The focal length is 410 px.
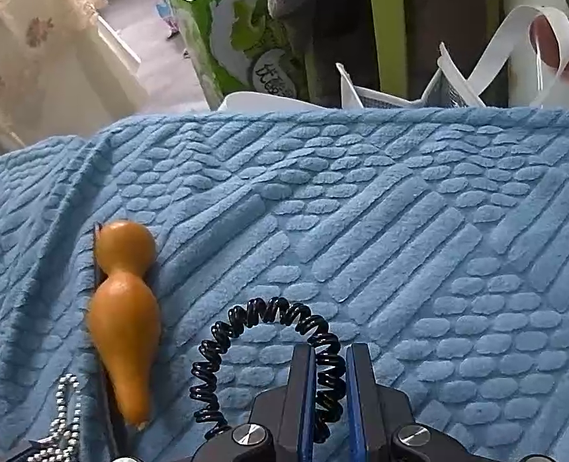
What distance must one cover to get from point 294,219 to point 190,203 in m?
0.052

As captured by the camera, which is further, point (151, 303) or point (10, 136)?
point (10, 136)

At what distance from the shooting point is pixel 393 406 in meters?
0.088

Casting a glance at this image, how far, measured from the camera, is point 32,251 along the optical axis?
0.202 metres

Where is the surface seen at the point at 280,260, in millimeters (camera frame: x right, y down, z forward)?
(-2, 12, 169)

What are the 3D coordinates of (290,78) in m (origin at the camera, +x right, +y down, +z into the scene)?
(0.008, -0.304, 0.770)

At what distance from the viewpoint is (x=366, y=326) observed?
0.146 metres

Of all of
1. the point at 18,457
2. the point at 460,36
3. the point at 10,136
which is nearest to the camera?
the point at 18,457

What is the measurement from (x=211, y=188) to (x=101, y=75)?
71.2cm

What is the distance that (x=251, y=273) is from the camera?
0.168m

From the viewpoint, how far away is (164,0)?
1216 millimetres

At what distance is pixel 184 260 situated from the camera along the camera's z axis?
17.4 centimetres

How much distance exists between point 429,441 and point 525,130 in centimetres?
17.8

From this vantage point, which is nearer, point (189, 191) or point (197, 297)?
point (197, 297)

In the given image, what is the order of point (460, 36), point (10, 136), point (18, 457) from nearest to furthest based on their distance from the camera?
1. point (18, 457)
2. point (460, 36)
3. point (10, 136)

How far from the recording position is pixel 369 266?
15.9cm

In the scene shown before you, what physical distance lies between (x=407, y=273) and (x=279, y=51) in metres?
0.666

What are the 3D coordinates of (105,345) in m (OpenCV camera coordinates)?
(-0.067, 0.041, 0.136)

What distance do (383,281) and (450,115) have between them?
102 mm

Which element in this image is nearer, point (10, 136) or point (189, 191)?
point (189, 191)

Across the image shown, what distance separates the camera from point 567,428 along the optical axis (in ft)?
0.342

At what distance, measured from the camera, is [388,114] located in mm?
203

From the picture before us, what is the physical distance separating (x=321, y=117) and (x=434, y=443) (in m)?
0.175
